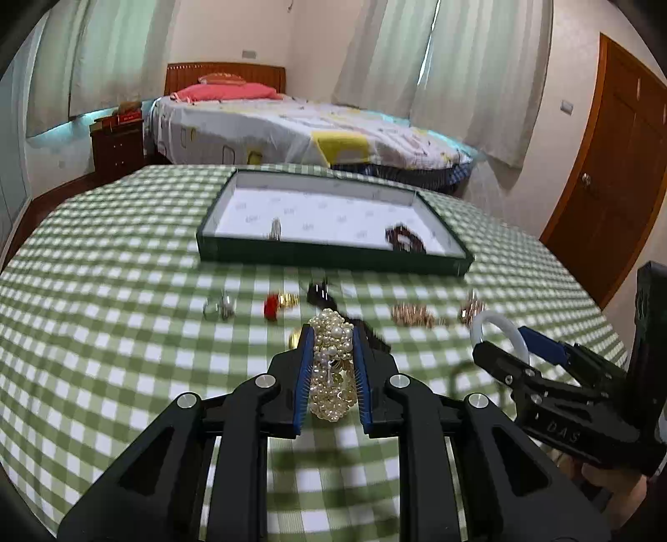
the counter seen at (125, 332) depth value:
0.159 meters
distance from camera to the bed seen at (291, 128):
0.595 meters
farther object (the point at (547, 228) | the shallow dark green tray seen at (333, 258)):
the point at (547, 228)
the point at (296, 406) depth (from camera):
0.067 meters
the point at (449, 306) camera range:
0.267 meters
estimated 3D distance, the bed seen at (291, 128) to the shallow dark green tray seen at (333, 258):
0.497 meters
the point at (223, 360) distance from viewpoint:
0.170 meters
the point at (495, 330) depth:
0.248 meters
